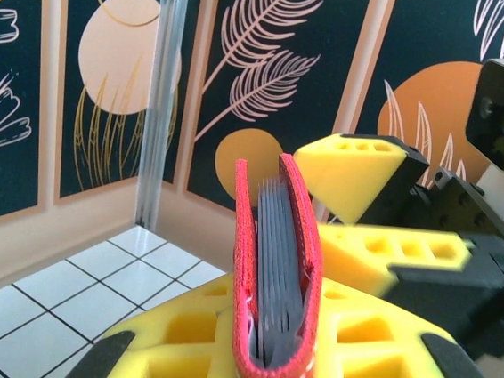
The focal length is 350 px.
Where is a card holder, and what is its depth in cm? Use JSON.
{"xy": [293, 356], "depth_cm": 5.8}
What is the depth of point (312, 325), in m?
0.061
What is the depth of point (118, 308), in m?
0.612
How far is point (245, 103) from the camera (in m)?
0.757
